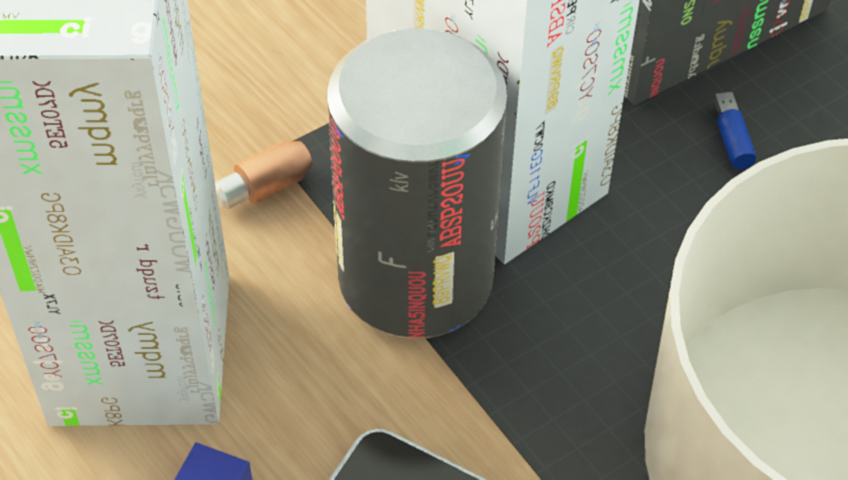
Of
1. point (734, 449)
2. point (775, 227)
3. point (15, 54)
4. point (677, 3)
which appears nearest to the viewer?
point (15, 54)

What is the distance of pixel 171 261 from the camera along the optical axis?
0.541 meters

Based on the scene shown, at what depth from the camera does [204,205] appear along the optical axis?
58.7 cm

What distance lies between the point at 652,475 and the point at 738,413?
0.157ft

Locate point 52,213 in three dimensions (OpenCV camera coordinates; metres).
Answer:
(-0.123, -0.009, 0.519)

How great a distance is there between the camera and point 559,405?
0.635 metres

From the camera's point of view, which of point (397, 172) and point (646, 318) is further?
point (646, 318)

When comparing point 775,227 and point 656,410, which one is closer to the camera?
point 656,410

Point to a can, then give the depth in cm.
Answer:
[416,179], 56.7 cm

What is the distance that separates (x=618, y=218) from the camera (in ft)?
2.275

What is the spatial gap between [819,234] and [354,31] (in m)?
0.252

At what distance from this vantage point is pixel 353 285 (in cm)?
63.9

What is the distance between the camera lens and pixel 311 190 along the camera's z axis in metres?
0.701

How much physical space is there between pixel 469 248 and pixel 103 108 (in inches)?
7.16

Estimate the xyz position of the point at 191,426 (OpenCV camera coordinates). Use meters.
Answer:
(-0.093, 0.075, 0.629)

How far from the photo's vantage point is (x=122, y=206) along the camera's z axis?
1.694 feet

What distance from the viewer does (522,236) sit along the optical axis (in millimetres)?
671

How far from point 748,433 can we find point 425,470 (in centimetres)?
13.0
